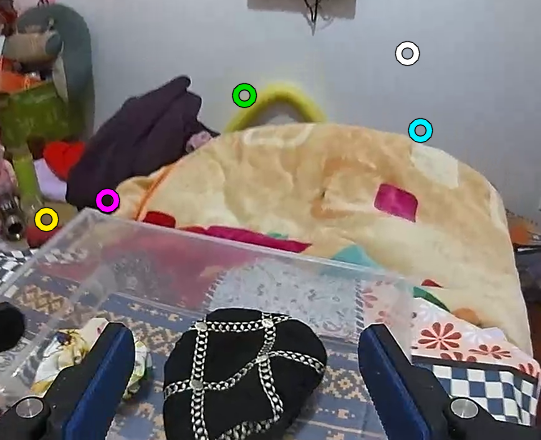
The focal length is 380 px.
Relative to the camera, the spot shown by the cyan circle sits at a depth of 1.46 m.
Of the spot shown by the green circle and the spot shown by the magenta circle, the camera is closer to the spot shown by the magenta circle.
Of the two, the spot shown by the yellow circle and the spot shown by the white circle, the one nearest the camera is the spot shown by the yellow circle.
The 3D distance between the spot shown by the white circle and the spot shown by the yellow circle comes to 1.35 m.
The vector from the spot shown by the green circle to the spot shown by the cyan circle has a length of 0.74 m.
